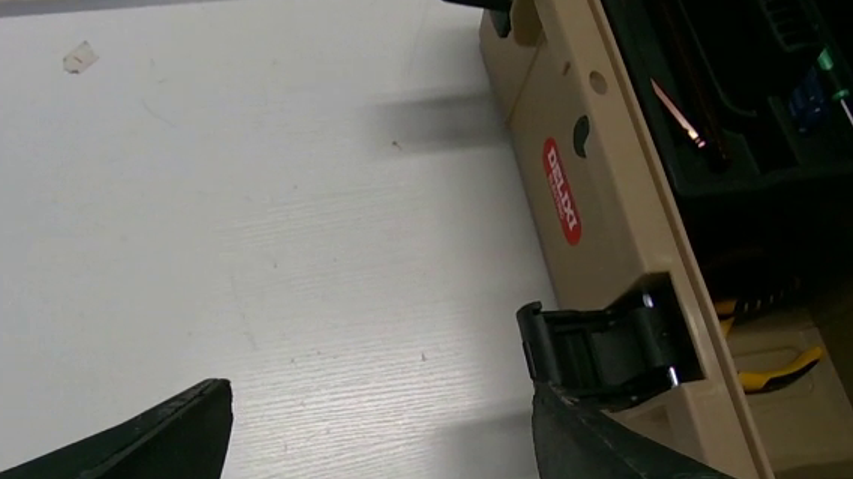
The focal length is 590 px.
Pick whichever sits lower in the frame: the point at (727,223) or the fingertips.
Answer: The fingertips
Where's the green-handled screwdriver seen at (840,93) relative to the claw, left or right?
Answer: Right
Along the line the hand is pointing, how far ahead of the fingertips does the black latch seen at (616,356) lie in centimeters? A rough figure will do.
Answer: 9 centimeters
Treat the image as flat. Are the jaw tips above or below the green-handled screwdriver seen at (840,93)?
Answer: Below
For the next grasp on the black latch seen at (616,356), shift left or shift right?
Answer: Right
